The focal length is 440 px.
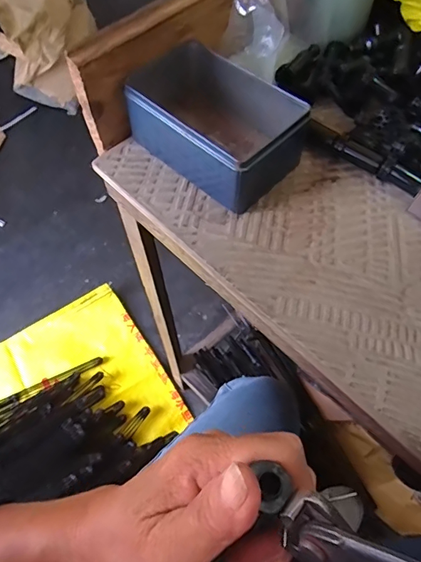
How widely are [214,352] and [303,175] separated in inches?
26.19

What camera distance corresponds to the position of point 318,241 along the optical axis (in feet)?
1.24

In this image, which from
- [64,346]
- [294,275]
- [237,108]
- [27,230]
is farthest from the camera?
[27,230]

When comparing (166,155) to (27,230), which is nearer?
(166,155)

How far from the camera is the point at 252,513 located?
15.7cm

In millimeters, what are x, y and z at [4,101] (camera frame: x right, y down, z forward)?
(-784, -680, 1668)

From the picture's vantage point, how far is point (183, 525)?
16.8cm

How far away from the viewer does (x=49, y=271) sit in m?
1.29

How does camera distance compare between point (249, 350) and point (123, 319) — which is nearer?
point (249, 350)

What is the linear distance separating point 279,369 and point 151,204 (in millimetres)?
741

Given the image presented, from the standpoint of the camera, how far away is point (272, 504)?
164mm

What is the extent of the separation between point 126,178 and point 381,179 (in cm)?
23.7

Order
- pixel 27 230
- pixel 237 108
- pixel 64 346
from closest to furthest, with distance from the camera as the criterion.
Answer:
pixel 237 108 < pixel 64 346 < pixel 27 230

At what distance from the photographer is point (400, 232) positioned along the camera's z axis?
1.256 ft

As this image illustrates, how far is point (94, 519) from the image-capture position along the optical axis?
0.21 m

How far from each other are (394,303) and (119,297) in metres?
0.94

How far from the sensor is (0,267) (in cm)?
127.9

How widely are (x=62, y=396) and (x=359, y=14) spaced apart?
963 millimetres

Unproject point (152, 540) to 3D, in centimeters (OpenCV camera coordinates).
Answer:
(-2.3, 10.3, 17.5)

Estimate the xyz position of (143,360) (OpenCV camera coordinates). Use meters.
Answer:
(-0.171, 0.202, 1.116)

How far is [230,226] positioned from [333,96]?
194 mm

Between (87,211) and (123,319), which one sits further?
(87,211)

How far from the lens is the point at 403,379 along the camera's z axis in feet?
1.05
